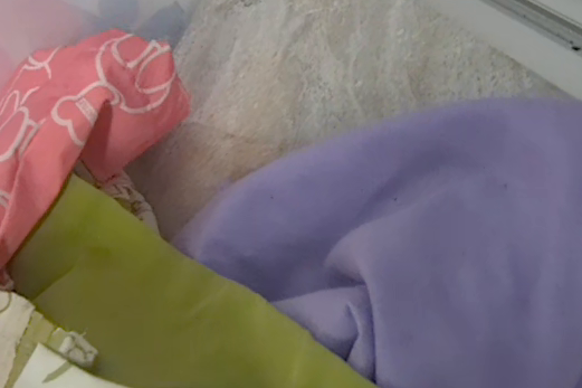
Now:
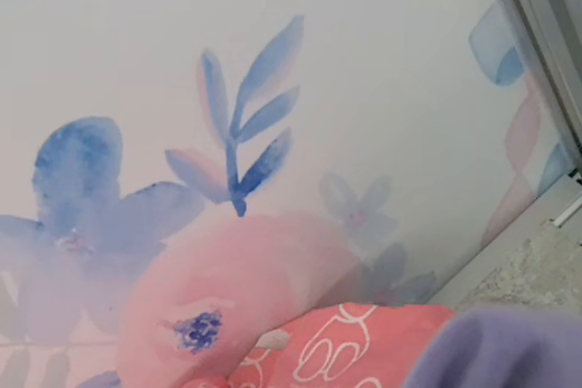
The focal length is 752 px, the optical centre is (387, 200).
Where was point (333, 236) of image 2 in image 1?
out of view
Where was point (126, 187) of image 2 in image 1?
out of view
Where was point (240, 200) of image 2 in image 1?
out of view
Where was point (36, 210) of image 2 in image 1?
out of view
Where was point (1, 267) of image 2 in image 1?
out of view
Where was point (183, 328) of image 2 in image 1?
out of view
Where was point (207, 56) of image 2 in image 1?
out of view
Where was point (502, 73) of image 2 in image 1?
out of view
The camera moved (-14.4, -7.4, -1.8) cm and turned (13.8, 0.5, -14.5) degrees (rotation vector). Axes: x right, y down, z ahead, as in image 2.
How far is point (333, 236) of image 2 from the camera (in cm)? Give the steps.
Same point in image 1: out of view, so can't triangulate
Depth: about 44.2 cm
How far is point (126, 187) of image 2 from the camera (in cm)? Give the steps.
Same point in image 1: out of view, so can't triangulate
Depth: about 37.2 cm
